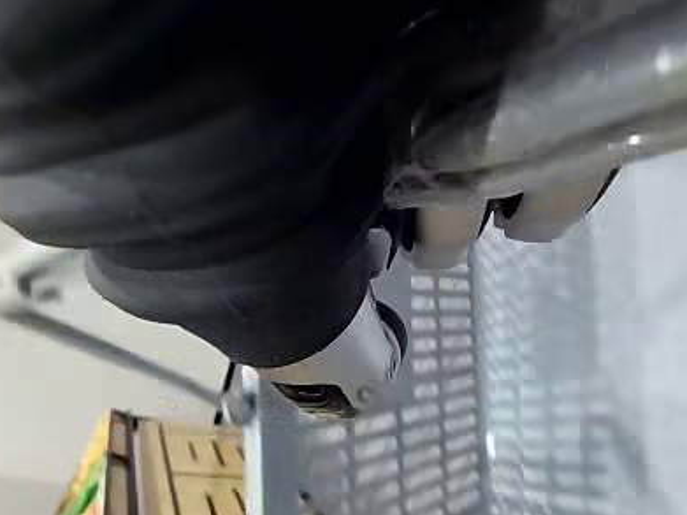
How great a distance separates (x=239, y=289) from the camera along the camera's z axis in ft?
0.23

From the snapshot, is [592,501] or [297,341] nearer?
[297,341]

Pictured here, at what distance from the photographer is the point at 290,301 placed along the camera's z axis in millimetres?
72

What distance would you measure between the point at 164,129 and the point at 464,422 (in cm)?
31.6

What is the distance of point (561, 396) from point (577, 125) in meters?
0.29

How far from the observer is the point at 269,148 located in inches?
2.15

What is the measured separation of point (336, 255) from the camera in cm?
6.9

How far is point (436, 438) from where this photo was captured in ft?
1.03

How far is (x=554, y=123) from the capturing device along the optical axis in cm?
6.3

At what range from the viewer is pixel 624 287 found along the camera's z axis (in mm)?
294

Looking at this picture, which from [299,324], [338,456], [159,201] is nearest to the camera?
[159,201]

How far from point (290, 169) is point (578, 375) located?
302 mm

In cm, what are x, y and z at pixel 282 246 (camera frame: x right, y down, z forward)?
(-0.7, -0.1, 6.5)

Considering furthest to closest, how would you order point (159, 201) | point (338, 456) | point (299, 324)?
point (338, 456), point (299, 324), point (159, 201)

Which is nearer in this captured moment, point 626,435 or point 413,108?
point 413,108

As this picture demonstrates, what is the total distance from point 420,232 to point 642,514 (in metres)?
0.27

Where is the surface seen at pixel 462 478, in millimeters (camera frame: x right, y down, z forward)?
(75, 138, 321)

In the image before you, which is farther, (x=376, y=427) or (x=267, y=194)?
(x=376, y=427)

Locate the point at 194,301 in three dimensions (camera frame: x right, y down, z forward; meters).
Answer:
(-0.020, 0.006, 0.071)

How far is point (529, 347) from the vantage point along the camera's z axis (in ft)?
1.09

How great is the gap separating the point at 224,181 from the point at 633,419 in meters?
0.30

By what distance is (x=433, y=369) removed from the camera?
1.047 feet

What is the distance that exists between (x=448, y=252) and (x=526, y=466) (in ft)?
0.86
